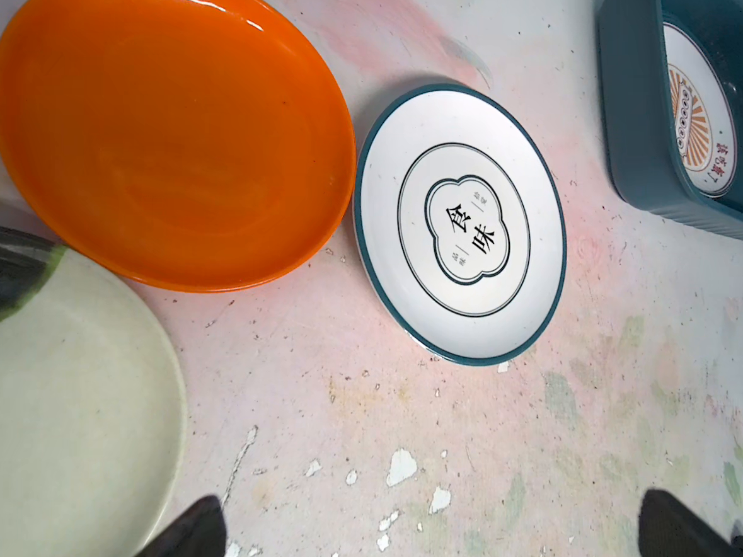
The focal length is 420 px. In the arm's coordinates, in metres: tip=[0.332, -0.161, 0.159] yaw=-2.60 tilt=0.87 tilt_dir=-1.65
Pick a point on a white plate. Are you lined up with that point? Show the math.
White plate: at (457, 203)
Where the gripper would land if lowered vertically: (258, 428)
Offset right in the picture: about 0.123 m
Offset up in the picture: about 0.133 m
Picture right, in the arm's axes = (cos(yaw), sin(yaw)) = (cos(-2.60), sin(-2.60)) = (-0.857, -0.516)
Picture up, in the arm's axes = (-sin(yaw), cos(yaw)) = (0.516, -0.857)
Move = offset right * picture right + offset up * picture up = 0.123 * (-0.857, -0.516) + 0.133 * (0.516, -0.857) = (-0.037, -0.177) m
New position = tip + move = (0.332, -0.161) + (-0.037, -0.177) = (0.295, -0.338) m
Distance to move = sqrt((-0.037)^2 + (-0.177)^2) = 0.181 m
Lined up (within 0.02 m)? 0.181 >= 0.02, so no
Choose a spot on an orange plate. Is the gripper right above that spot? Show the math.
Orange plate: at (171, 116)
Where the gripper would land if lowered vertically: (258, 428)
Offset right in the picture: about -0.053 m
Offset up in the picture: about 0.141 m
Picture right, in the arm's axes = (cos(yaw), sin(yaw)) = (cos(-2.60), sin(-2.60)) = (-0.857, -0.516)
Picture up, in the arm's axes = (-sin(yaw), cos(yaw)) = (0.516, -0.857)
Move = offset right * picture right + offset up * picture up = -0.053 * (-0.857, -0.516) + 0.141 * (0.516, -0.857) = (0.118, -0.093) m
New position = tip + move = (0.332, -0.161) + (0.118, -0.093) = (0.450, -0.254) m
Distance to move = sqrt(0.118^2 + (-0.093)^2) = 0.150 m
Lined up (within 0.02 m)? 0.150 >= 0.02, so no
